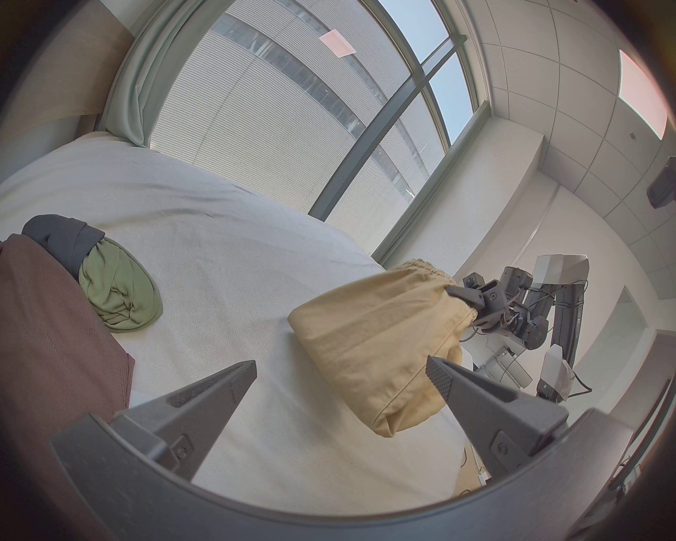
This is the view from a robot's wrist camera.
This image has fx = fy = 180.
Point (x=495, y=207) vs point (x=320, y=117), which is nearer the lens?
Answer:
Point (x=320, y=117).
Let me know the depth of point (x=234, y=392). I need it in cm. A rough figure will do. Don't use digits.
Answer:
Seven centimetres.
what is distance of point (x=251, y=246) to the camera
I need it in cm. A rough figure will do. Don't use digits.
Answer:
Forty-seven centimetres.
So which is further, point (x=171, y=223) or point (x=399, y=218)?
Answer:
Point (x=399, y=218).
Estimate how far from the lens point (x=323, y=178) is. I need it in cm. A rough figure will do. Don't use digits.
Answer:
One hundred thirty-eight centimetres.
how far is point (x=251, y=246) from point (x=399, y=218) in real life
I need it in cm. A rough figure will do. Don't use digits.
Answer:
One hundred eighty-nine centimetres.
